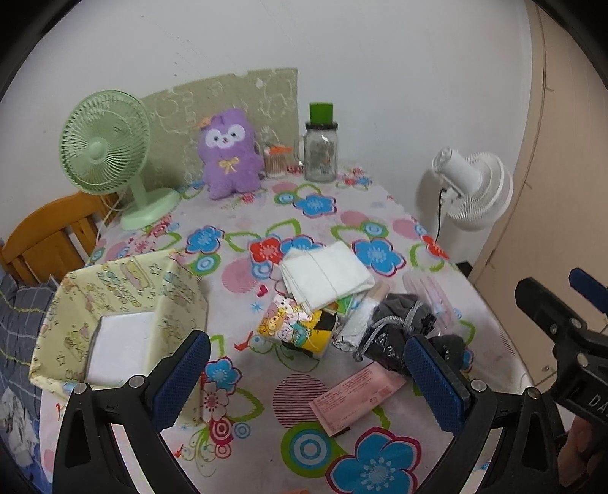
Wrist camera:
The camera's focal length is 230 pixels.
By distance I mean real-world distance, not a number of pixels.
> How far is the spot at column 269, row 247 to the spot at column 287, row 350?
171 mm.
> Based on this photo, what's the distance between the spot at column 256, row 400 and the spot at column 138, row 144?
450 mm.
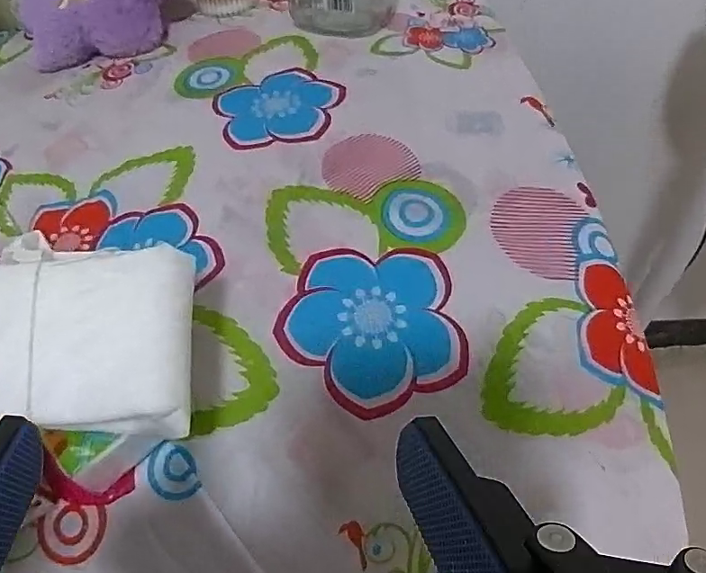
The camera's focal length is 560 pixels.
> How far is the spot at column 82, row 225 to the spot at column 601, row 496?
280 mm.
> Based on this photo, what's the distance between the spot at column 255, row 105 and the spot at column 243, row 111?
10 mm.
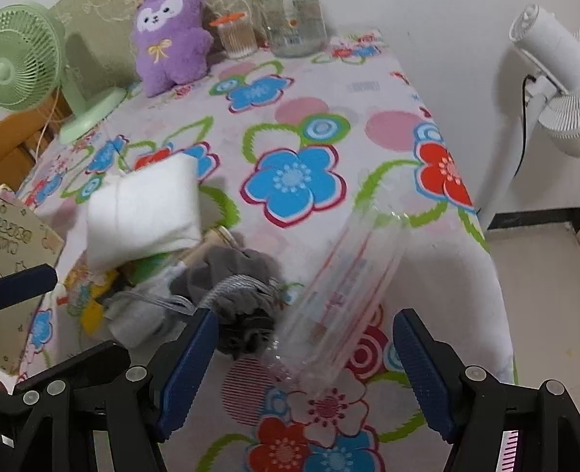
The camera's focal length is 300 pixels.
> How far is the spot at column 96, row 27 to the spot at column 356, row 312?
704 mm.
> Based on this photo, what's the distance between the spot at column 235, row 118 and the spot at column 215, row 471?
309 mm.
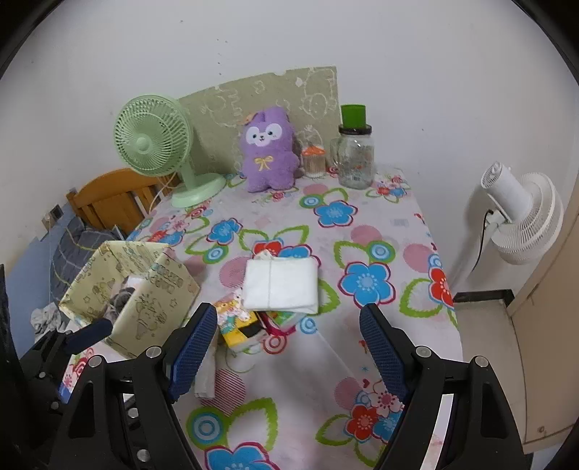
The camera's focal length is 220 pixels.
> How far is the spot at column 339, row 341 to the spot at column 349, row 276?
100 mm.
> Based on this photo, what's the distance between the spot at column 265, row 209 and the spot at column 365, row 262?
244 mm.
